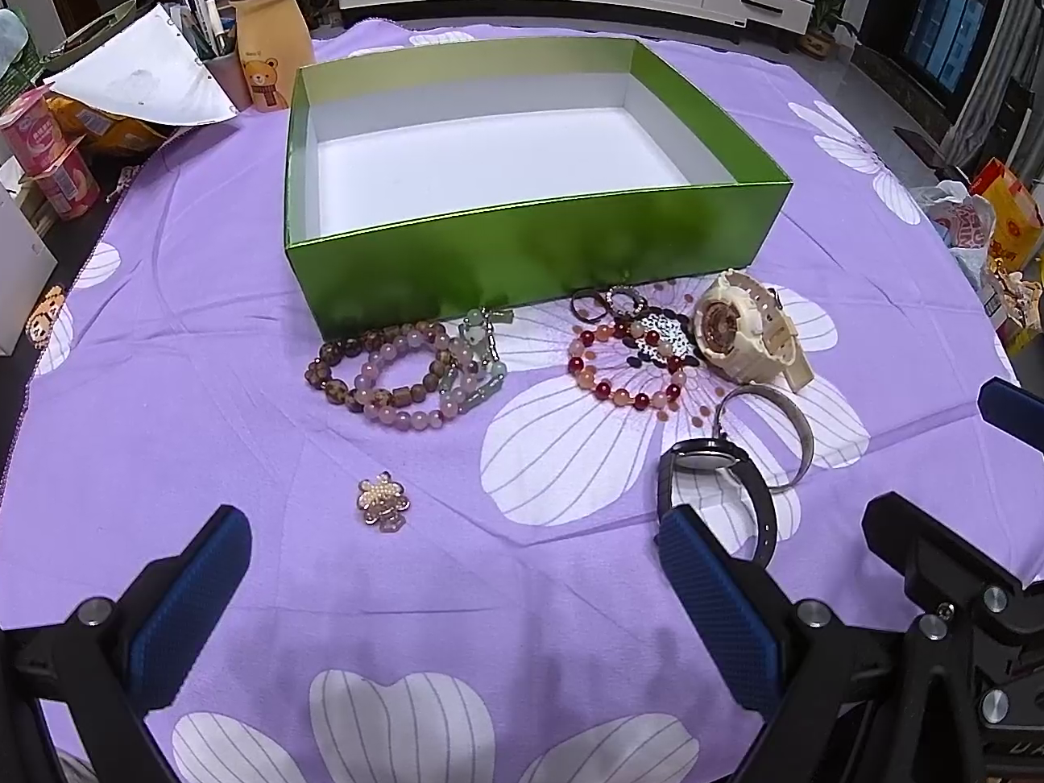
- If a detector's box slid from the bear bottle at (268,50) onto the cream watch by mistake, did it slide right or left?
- Right.
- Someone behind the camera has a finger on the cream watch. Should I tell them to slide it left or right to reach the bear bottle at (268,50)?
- Left.
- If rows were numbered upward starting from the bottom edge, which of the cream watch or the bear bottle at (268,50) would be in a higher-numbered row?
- The bear bottle.
